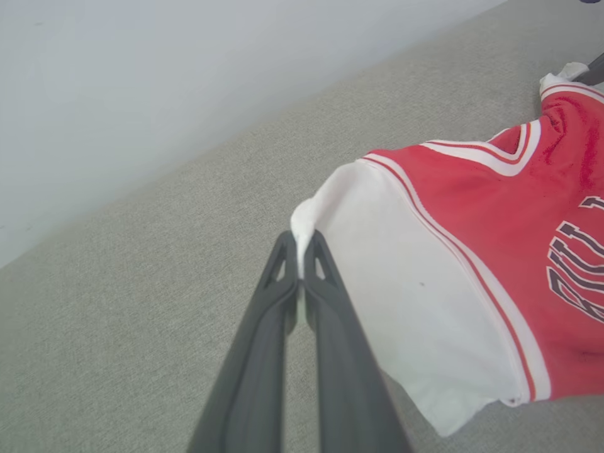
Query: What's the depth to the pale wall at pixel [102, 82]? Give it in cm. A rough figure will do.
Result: About 45 centimeters
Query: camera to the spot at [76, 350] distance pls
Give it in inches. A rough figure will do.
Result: About 11 inches
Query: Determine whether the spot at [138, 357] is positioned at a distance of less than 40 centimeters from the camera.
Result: Yes
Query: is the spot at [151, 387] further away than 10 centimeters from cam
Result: Yes
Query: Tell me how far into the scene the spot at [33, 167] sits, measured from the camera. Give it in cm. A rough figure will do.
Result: About 48 centimeters
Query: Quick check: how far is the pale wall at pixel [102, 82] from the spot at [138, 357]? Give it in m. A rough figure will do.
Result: About 0.40 meters
